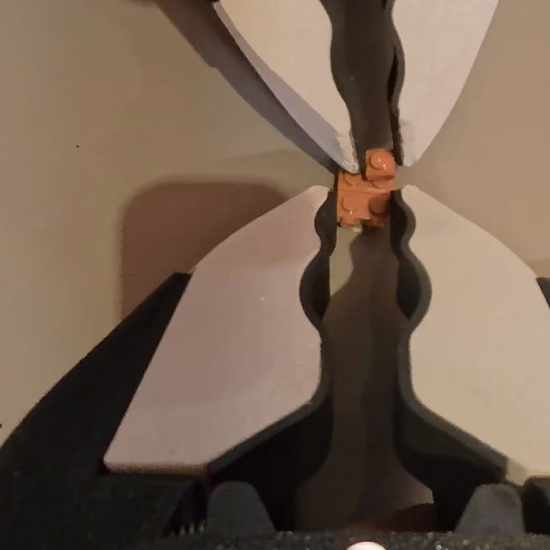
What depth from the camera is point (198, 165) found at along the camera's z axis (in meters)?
0.15

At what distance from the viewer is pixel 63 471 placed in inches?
2.77

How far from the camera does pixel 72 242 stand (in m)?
0.15

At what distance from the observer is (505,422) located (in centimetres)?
6.6

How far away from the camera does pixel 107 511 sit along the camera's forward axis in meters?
0.07

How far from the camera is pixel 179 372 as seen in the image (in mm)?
81

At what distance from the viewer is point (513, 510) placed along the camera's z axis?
5.7 centimetres

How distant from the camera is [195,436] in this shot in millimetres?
72

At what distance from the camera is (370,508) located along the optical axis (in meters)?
0.14
